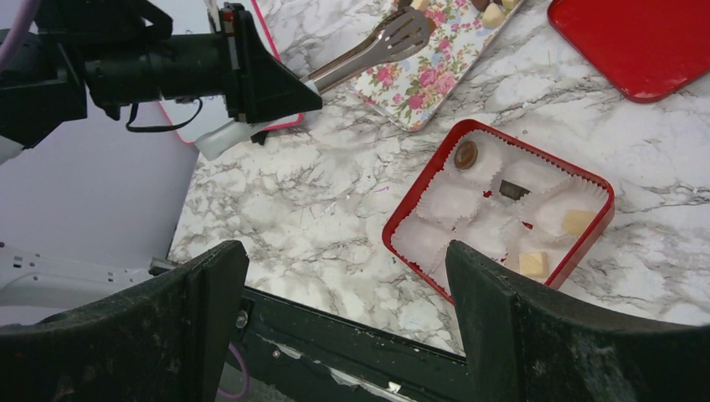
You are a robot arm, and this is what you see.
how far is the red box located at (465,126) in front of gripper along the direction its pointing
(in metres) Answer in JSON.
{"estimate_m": 0.269}
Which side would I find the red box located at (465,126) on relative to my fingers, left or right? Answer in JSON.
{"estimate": "right"}
